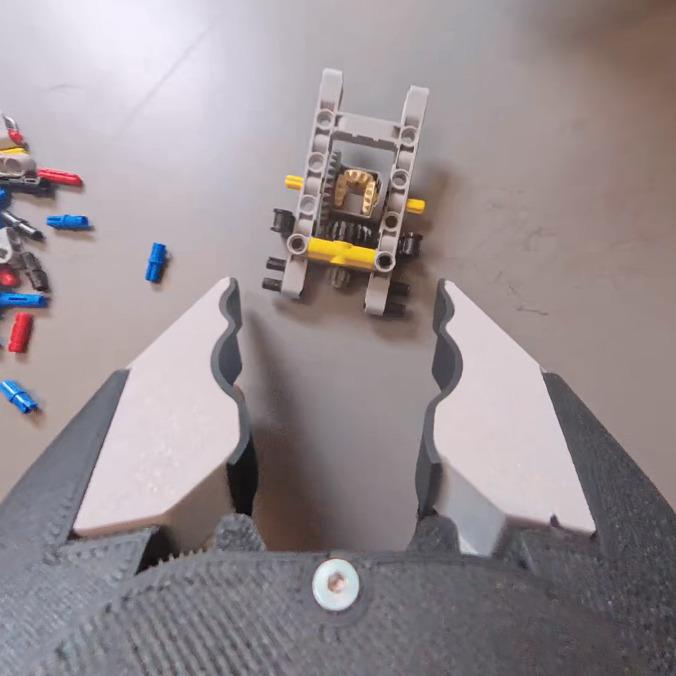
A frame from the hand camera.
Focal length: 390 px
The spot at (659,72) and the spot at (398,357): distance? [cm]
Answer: 17.5 centimetres
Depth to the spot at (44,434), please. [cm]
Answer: 15.4 centimetres
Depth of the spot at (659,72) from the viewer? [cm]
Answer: 16.9 centimetres
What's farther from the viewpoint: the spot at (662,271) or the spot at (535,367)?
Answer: The spot at (662,271)
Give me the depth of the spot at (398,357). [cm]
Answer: 15.9 centimetres
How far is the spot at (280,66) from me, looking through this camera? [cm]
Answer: 16.6 centimetres
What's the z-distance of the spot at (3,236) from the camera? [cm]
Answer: 15.2 centimetres
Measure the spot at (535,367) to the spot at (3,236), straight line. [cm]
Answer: 19.3 centimetres
